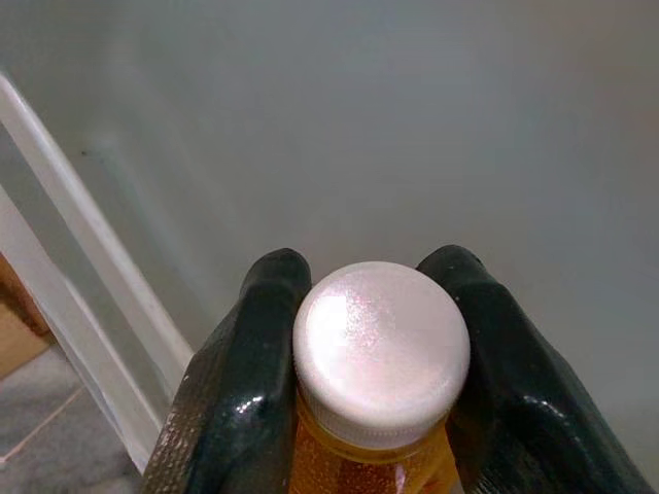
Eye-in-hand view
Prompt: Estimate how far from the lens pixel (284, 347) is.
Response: 0.064 meters

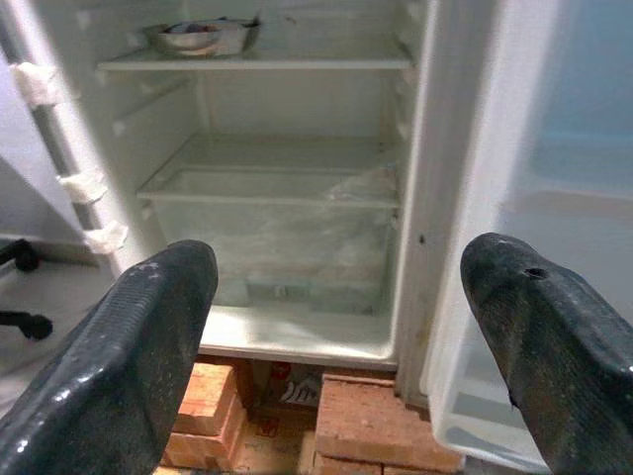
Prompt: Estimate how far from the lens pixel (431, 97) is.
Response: 0.339 meters

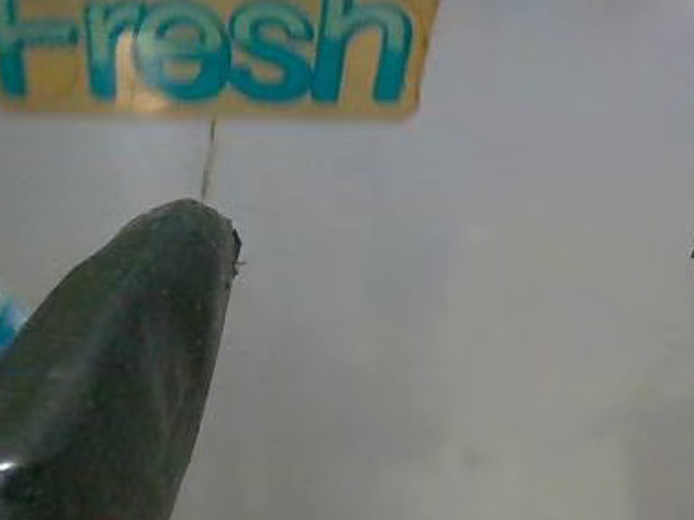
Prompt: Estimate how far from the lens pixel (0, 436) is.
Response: 0.062 meters

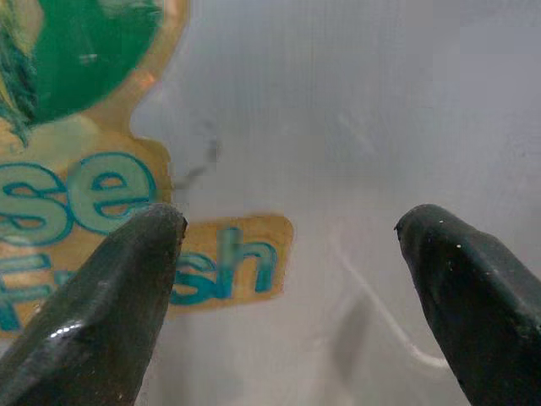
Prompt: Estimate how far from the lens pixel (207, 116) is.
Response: 0.113 meters

